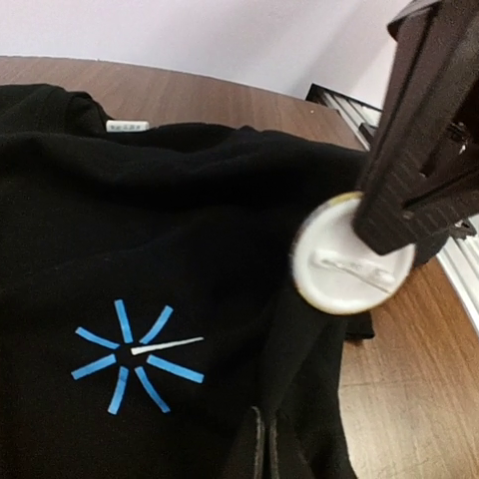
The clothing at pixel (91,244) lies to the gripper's left.
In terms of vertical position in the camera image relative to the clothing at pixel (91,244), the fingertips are further down.
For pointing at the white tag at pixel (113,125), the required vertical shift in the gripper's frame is up.
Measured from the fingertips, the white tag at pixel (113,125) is 0.204m away.
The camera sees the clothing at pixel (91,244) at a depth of 0.150m.
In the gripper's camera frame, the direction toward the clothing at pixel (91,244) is up.
